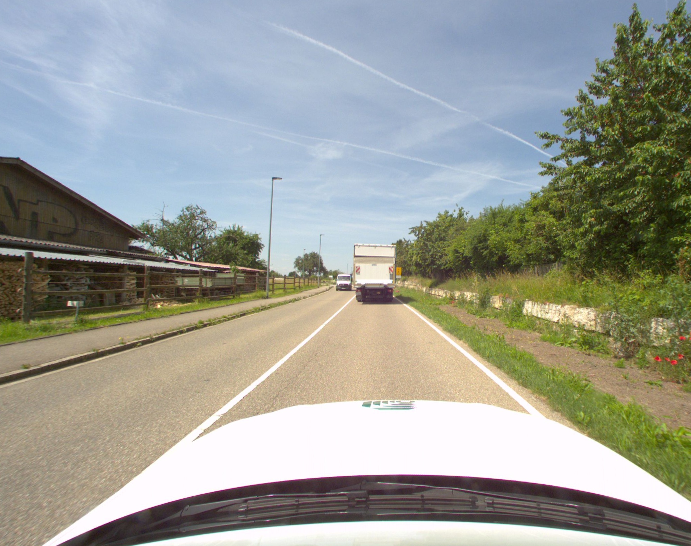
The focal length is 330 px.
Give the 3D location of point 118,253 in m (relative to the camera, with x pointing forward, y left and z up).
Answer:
(20.97, 13.13, 1.13)

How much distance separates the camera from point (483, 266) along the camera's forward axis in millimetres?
20546

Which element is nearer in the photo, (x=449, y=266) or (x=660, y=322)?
(x=660, y=322)

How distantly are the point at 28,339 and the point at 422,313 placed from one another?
11775mm

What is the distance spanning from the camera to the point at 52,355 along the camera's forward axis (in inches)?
257

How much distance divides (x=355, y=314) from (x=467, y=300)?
685 centimetres

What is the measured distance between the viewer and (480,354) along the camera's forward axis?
241 inches

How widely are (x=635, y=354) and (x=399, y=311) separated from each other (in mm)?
10069

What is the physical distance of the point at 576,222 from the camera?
34.6 ft

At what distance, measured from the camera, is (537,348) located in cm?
691

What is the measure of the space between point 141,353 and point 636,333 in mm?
9768

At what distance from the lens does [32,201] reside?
18.8 metres

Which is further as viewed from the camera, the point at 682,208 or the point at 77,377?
the point at 682,208

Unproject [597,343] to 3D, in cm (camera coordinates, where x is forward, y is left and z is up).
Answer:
(648, -553, -153)

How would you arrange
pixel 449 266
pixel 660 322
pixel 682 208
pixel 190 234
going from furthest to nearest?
pixel 190 234 > pixel 449 266 > pixel 682 208 > pixel 660 322

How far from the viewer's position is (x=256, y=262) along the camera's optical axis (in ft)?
151

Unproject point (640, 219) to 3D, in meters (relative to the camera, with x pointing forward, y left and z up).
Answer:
(6.98, -7.03, 1.28)

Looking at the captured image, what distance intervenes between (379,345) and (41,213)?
68.7 ft

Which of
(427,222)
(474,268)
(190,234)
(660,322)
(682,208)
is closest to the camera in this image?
(660,322)

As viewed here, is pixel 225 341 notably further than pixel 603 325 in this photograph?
Yes

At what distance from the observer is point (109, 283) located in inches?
669

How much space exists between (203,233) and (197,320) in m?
28.6

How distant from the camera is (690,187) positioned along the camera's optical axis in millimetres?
6451
